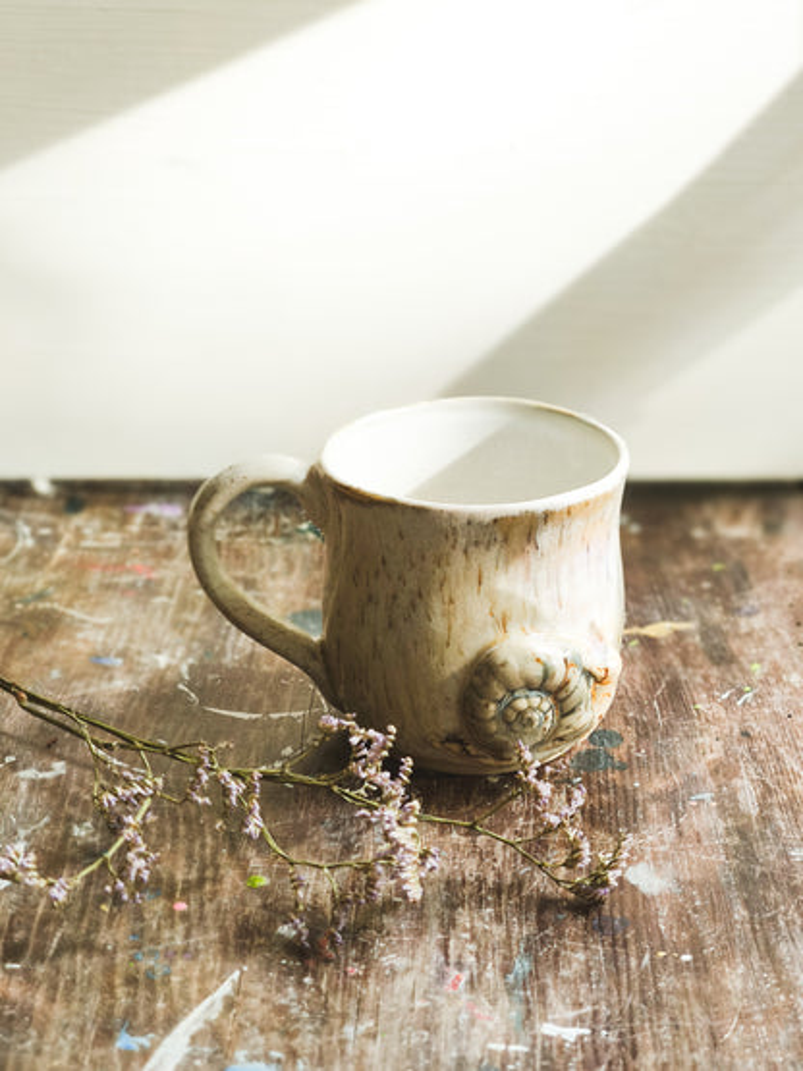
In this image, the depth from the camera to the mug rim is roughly 20.0 in.
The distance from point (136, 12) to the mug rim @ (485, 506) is 12.4 in.
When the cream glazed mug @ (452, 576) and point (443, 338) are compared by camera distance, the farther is point (443, 338).
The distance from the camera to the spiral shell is 20.5 in.
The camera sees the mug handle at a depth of 22.0 in.
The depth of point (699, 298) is 30.7 in.
